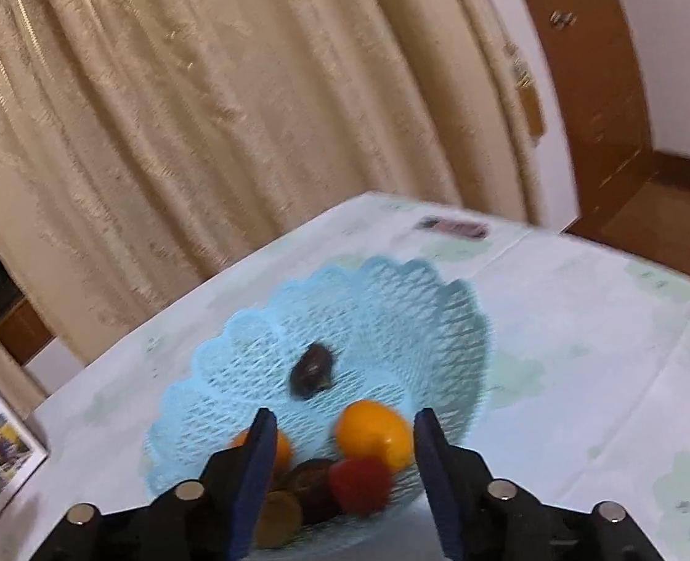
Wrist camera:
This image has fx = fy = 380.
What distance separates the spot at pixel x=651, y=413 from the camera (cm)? 13.7
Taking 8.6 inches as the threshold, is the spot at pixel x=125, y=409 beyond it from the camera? yes
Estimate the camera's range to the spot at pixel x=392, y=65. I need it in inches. 28.1
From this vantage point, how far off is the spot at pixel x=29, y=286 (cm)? 51.7
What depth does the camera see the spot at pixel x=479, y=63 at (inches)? 30.0
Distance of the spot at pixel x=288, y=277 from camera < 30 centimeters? no
